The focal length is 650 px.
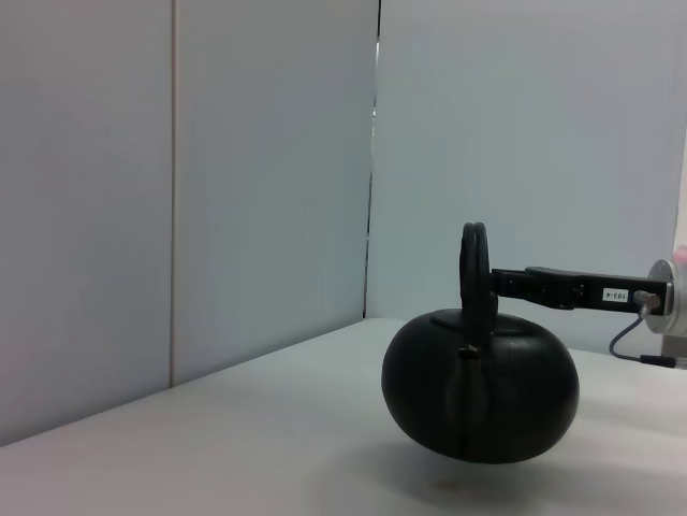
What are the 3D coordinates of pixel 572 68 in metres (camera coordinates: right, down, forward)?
(0.296, -0.241, 0.828)

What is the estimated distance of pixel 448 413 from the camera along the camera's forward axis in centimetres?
40.7

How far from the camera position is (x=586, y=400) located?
645mm

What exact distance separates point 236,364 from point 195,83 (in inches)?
11.93

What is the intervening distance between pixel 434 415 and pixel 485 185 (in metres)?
0.544

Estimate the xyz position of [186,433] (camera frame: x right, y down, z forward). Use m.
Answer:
(-0.121, 0.140, 0.531)

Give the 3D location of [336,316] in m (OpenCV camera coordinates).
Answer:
(0.000, 0.080, 0.927)

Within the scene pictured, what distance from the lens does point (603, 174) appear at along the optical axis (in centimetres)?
82.5

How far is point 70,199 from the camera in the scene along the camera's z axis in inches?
20.70

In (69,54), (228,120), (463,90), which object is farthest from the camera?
(463,90)

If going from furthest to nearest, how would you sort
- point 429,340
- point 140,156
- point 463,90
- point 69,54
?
point 463,90, point 140,156, point 69,54, point 429,340

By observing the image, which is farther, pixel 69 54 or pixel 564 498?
pixel 69 54

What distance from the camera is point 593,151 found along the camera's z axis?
82.8cm

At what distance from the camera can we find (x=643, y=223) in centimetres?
81.0

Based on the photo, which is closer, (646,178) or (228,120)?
(228,120)

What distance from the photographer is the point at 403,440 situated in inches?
20.93

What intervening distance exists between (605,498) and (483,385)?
13.0 centimetres

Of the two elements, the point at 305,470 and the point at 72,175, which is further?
the point at 72,175

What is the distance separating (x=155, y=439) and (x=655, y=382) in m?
0.526

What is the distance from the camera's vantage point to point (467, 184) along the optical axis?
91.1cm

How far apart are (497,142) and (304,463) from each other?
1.841 ft

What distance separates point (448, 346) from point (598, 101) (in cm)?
53.6

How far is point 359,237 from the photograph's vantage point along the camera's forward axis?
3.149 feet
